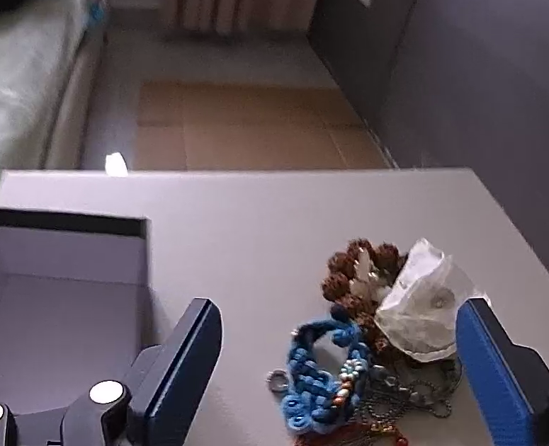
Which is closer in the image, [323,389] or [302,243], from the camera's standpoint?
[323,389]

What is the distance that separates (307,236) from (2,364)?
0.222 m

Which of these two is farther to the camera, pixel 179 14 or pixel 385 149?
pixel 179 14

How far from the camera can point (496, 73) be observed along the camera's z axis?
2.477ft

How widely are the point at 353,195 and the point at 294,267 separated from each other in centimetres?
9.6

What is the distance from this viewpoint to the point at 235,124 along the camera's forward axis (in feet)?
3.903

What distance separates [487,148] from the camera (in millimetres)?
806

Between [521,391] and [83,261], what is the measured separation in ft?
0.753

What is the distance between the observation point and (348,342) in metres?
0.236

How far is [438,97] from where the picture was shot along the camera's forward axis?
3.101ft

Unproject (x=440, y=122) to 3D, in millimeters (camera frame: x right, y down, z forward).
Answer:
(386, -234, 951)

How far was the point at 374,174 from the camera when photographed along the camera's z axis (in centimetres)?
37.9

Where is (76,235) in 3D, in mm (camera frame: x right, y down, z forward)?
(-109, 8, 222)

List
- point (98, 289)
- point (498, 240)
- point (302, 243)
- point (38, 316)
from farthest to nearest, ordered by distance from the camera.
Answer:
1. point (498, 240)
2. point (302, 243)
3. point (98, 289)
4. point (38, 316)

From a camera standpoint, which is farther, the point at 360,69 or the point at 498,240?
the point at 360,69

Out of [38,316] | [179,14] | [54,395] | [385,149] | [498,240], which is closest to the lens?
[54,395]

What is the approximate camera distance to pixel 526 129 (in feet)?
2.294

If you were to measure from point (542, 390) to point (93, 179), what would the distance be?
319 millimetres

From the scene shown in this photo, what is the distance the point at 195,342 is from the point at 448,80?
0.973 meters

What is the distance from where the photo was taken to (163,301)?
0.256 metres

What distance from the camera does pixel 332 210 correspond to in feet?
1.113

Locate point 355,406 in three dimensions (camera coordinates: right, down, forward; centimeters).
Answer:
(3.8, 9.1, 20.0)

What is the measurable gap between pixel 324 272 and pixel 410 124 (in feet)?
2.909
